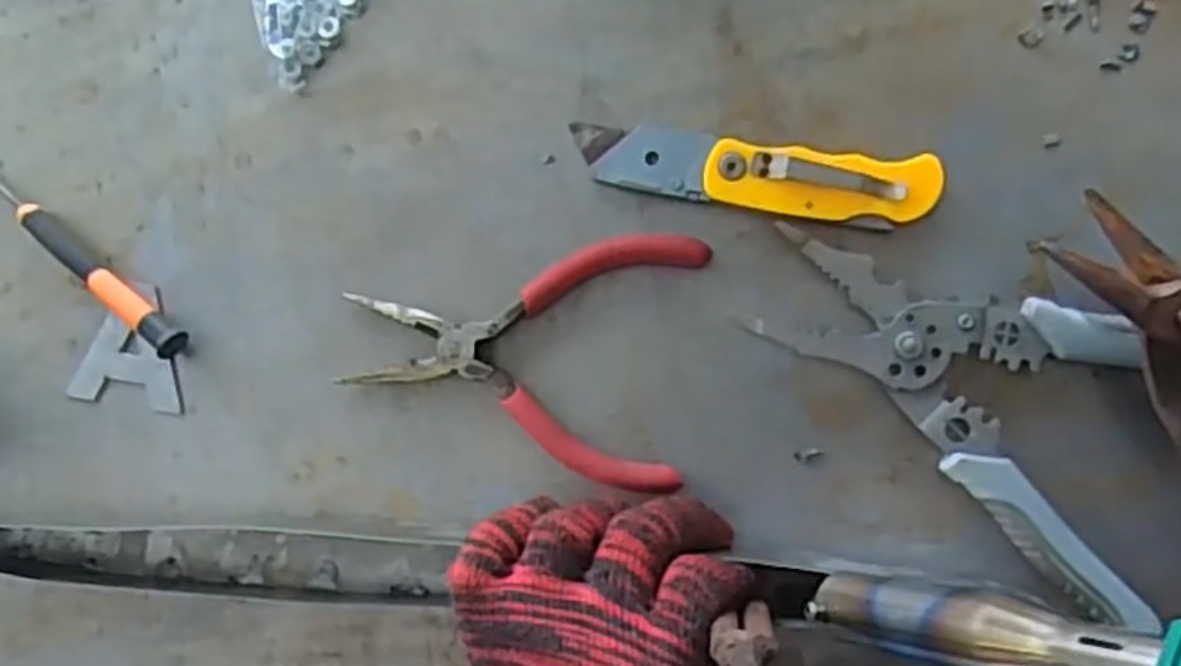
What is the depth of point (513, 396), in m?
0.408
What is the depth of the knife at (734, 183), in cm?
40.4
